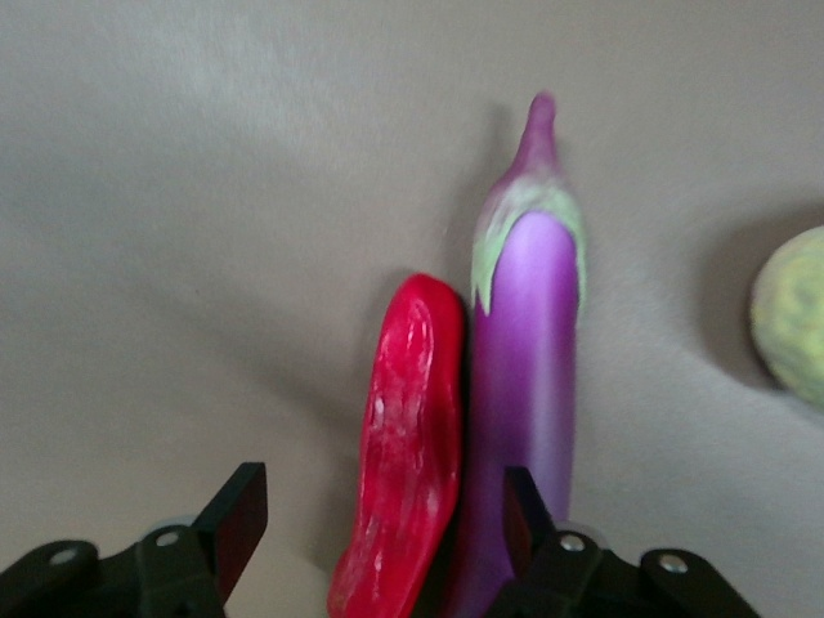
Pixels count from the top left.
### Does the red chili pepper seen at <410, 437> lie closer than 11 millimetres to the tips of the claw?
no

